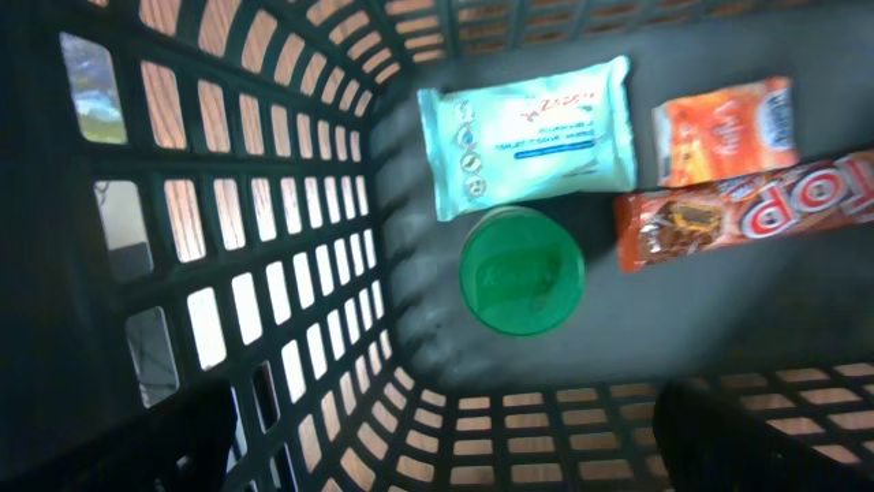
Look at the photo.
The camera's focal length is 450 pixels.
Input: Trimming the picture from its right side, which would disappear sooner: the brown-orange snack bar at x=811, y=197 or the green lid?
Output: the brown-orange snack bar
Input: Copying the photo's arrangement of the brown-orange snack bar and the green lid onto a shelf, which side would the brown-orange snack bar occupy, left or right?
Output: right
